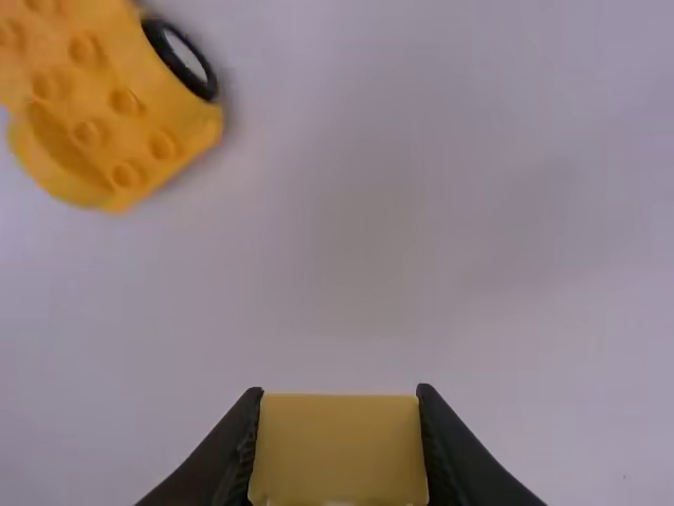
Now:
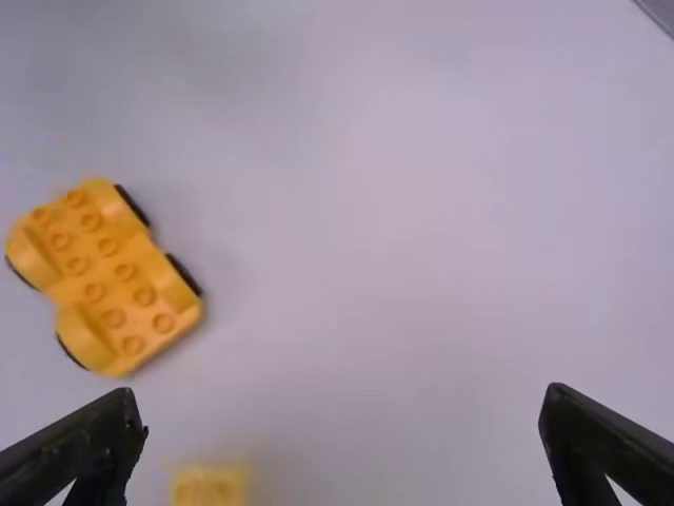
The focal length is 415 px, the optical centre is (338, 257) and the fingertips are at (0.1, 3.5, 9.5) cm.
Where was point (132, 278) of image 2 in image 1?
[99, 68]
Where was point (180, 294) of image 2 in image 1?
[179, 103]
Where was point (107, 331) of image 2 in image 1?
[89, 154]
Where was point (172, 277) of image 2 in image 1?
[160, 77]
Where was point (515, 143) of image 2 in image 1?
out of view
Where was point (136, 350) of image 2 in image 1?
[137, 182]
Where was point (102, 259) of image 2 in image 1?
[43, 24]
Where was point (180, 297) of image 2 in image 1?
[180, 109]
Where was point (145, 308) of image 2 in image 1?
[134, 122]
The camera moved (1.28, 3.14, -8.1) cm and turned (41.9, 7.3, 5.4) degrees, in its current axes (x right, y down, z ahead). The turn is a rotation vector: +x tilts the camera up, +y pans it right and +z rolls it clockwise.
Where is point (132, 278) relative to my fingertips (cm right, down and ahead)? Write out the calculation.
Same point in image 1: (99, 68)
Lens distortion: small
Corrected for the turn = (99, 68) rotated by (-41.9, -7.3, -5.4) degrees = (28, 413)
Parallax in y = 413 − 278 = 135 px
Pixels from centre = 413 − 257 = 156 px
Depth = (focal length × move down − pixels from centre × move ahead) ÷ parallax = (415 × 3.14 − 156 × (-8.1)) ÷ 135 = (1303.1 − (-1263.6)) ÷ 135 = 2566.7 ÷ 135 = 19.0 cm
Right of the camera = (x − centre x) × depth ÷ focal length = (132 − 338) × 19.0 ÷ 415 = -9.4 cm
Down from the camera = (y − centre y) × depth ÷ focal length = (278 − 257) × 19.0 ÷ 415 = 1.0 cm
From the fingertips = (right, down, depth) − fingertips = (-9.4, 1.0, 19.0) − (0.1, 3.5, 9.5) = (-9.5, -2.5, 9.5) cm
Between the fingers? no
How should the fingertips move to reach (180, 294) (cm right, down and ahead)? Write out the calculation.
Same point in image 1: (179, 103)
Lens distortion: small
Corrected for the turn = (179, 103) rotated by (-41.9, -7.3, -5.4) degrees = (109, 442)
Parallax in y = 442 − 294 = 148 px
Pixels from centre = 442 − 257 = 185 px
Depth = (focal length × move down − pixels from centre × move ahead) ÷ parallax = (415 × 3.14 − 185 × (-8.1)) ÷ 148 = (1303.1 − (-1498.5)) ÷ 148 = 2801.6 ÷ 148 = 18.9 cm
Right of the camera = (x − centre x) × depth ÷ focal length = (180 − 338) × 18.9 ÷ 415 = -7.2 cm
Down from the camera = (y − centre y) × depth ÷ focal length = (294 − 257) × 18.9 ÷ 415 = 1.7 cm
From the fingertips = (right, down, depth) − fingertips = (-7.2, 1.7, 18.9) − (0.1, 3.5, 9.5) = (-7.3, -1.8, 9.4) cm
Between the fingers? no
